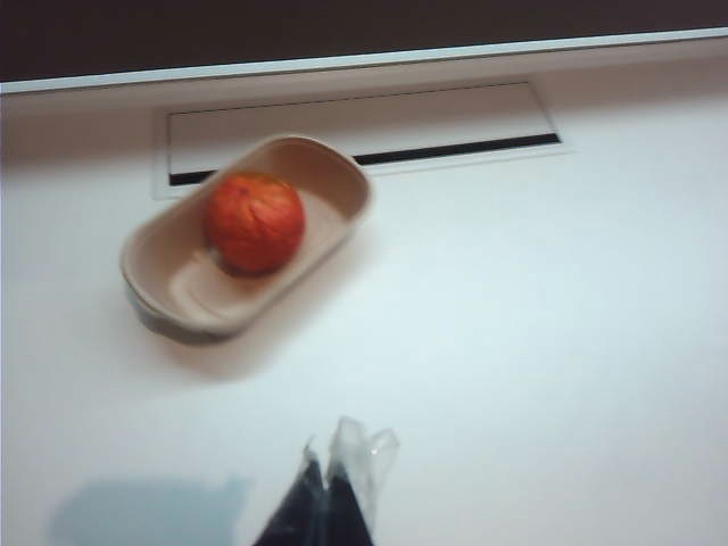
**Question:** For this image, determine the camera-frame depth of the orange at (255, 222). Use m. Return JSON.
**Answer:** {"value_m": 0.352}

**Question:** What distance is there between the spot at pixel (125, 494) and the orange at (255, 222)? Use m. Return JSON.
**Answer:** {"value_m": 0.186}

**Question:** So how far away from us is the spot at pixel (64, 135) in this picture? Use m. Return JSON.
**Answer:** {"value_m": 0.469}

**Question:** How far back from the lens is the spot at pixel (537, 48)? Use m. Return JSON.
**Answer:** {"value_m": 0.573}

